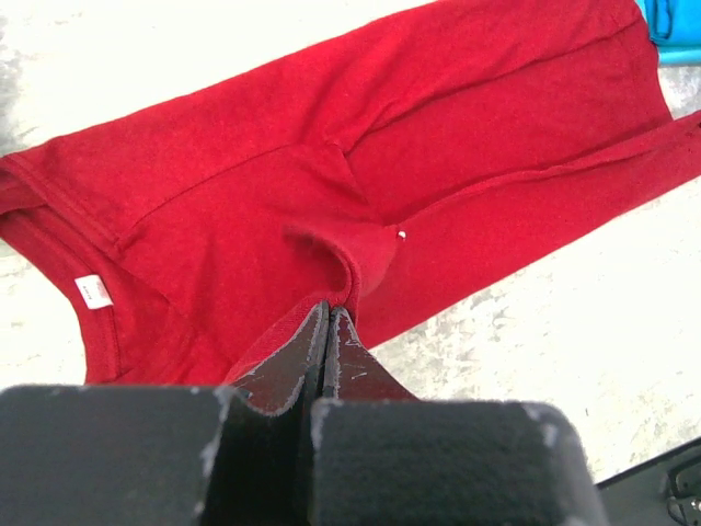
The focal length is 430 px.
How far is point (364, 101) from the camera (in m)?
0.40
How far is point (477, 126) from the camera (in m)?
0.43
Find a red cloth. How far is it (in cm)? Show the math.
Location: (487, 130)
Edges: (305, 50), (406, 328)
Size in the image = √((406 - 305)² + (328 - 50)²) = 296 px
True size ≈ 27.2 cm
Depth = focal length · true size / size in the image = 430 · 27.2 / 296 = 39.5 cm
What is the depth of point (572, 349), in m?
0.44
